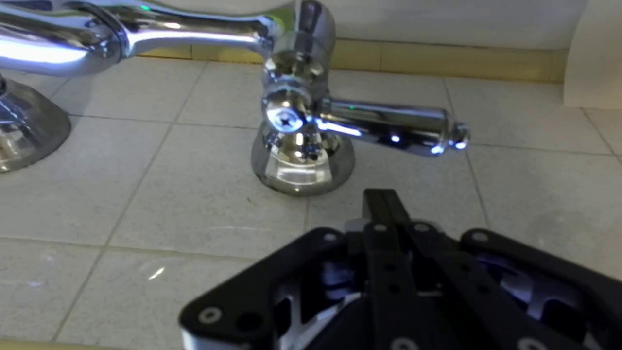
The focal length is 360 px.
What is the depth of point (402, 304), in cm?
8.1
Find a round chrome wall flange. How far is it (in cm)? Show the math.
Position in the image: (301, 161)
Endpoints: (251, 154), (353, 168)
Apparent size = sqrt((353 - 251)^2 + (168 - 154)^2) = 103 px
Actual size ≈ 7.0 cm
Depth = focal length * actual size / apparent size = 360 * 7.0 / 103 = 24.5 cm
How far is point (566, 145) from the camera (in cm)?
26.9
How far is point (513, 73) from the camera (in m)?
0.326
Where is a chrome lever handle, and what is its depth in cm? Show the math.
Position in the image: (420, 130)
Endpoints: (315, 121), (469, 135)
Apparent size = sqrt((469 - 315)^2 + (135 - 121)^2) = 155 px
Actual size ≈ 6.2 cm
Depth = focal length * actual size / apparent size = 360 * 6.2 / 155 = 14.4 cm
